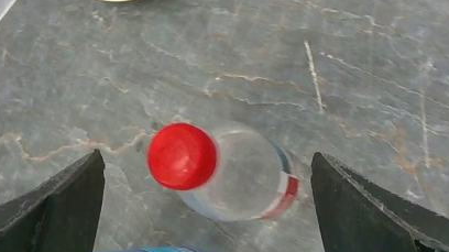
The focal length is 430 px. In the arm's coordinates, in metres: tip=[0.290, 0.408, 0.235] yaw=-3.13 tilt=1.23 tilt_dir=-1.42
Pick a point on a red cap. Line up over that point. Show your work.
Red cap: pixel (183, 157)
Where the gripper would land: (316, 215)
Gap right in the picture ~ -0.030 m
Gap up in the picture ~ 0.013 m
Picture right, in the arm's axes = (cos(yaw), sin(yaw)) = (cos(-3.13), sin(-3.13)) = (-1.000, -0.012)
Picture up, in the arm's axes = (-sin(yaw), cos(yaw)) = (0.012, -1.000)
Move = gap right * picture right + gap up * picture up = -0.030 * (-1.000, -0.012) + 0.013 * (0.012, -1.000) = (0.030, -0.013) m
Target = tip + move = (0.290, 0.408) + (0.030, -0.013) = (0.320, 0.395) m
Length of the move = sqrt(0.030**2 + (-0.013)**2) = 0.033 m
Lined up already (within 0.02 m)? 0.033 >= 0.02, so no
